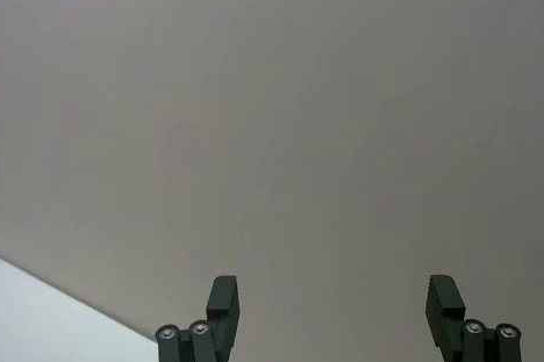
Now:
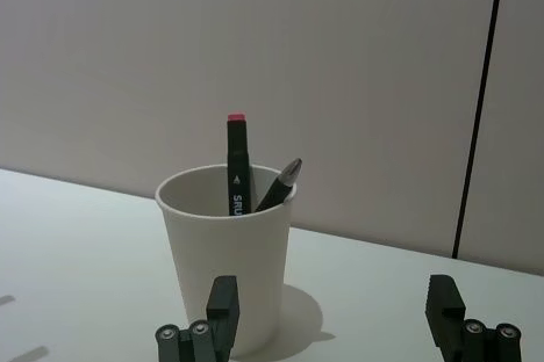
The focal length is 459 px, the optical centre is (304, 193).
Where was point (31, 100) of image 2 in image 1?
[96, 232]
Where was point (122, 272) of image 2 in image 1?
out of view
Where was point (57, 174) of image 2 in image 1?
[111, 308]
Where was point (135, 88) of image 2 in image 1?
[195, 247]
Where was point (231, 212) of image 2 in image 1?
out of view
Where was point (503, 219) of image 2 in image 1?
out of view
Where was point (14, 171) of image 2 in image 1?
[73, 293]
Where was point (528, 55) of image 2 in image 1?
out of view
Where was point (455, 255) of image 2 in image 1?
out of view
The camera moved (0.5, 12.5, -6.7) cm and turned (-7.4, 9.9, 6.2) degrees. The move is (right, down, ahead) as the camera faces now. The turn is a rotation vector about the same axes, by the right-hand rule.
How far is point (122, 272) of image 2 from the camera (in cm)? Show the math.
Match in image 1: out of view, so can't triangulate
Depth by eye ≈ 40.1 cm
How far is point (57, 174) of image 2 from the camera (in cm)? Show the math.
Match in image 1: (111, 308)
Lens distortion: small
Corrected for the turn = (111, 308) rotated by (7.4, -9.9, -6.2) degrees = (28, 280)
Shift in y = 280 - 174 = 106 px
Pixels from centre = 280 - 193 = 87 px
Depth = (focal length · move down - pixels from centre · move ahead) / shift = (459 · 12.5 - 87 · (-6.7)) / 106 = (5737.5 - (-582.9)) / 106 = 6320.4 / 106 = 59.6 cm
